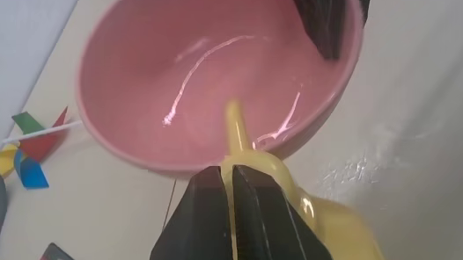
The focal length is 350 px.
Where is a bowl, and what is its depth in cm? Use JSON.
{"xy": [209, 32], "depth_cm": 19.2}
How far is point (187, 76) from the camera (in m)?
0.19
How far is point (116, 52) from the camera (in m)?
0.18
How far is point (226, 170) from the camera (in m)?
0.10
